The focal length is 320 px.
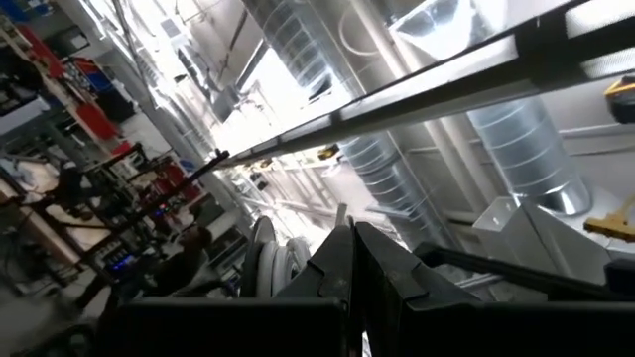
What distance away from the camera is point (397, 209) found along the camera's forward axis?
2.793m

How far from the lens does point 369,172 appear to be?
2720mm

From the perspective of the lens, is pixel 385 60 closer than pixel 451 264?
No

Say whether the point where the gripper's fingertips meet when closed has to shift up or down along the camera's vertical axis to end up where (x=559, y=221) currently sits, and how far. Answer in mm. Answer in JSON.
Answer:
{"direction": "down", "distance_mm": 169}

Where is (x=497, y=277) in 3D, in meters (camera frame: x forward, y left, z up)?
(0.639, -0.357, -0.193)

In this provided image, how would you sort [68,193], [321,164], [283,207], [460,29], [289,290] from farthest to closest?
[283,207]
[321,164]
[68,193]
[460,29]
[289,290]

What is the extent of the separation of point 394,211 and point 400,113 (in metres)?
1.541

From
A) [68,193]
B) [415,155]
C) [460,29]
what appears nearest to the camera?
[460,29]

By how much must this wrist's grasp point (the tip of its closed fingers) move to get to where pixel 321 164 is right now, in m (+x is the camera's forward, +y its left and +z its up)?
(3.710, -0.019, 0.221)

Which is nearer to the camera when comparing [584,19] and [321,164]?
[584,19]

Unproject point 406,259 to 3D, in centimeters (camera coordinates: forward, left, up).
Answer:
(7.5, -2.0, -1.8)

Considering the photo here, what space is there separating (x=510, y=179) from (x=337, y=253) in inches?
67.58

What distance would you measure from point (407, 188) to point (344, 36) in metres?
1.307

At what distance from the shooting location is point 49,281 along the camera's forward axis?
8.844 feet

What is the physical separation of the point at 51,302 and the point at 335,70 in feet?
9.673

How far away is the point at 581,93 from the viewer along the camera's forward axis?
152.7 cm

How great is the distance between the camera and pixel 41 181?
204.1cm

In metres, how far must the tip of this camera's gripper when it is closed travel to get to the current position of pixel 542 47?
0.990

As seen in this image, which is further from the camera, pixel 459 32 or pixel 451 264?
pixel 459 32

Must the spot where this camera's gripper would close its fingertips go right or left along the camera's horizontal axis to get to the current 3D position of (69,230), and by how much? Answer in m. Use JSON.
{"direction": "left", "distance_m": 1.505}

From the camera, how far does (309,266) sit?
0.239 ft

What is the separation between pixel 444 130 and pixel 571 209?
93.3 cm

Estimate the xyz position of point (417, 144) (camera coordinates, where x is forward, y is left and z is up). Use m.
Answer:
(2.660, -0.809, 0.305)

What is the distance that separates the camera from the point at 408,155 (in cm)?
274.0

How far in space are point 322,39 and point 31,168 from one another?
7.158 ft

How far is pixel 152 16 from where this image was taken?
4.525 metres

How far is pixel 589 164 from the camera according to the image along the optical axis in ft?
5.606
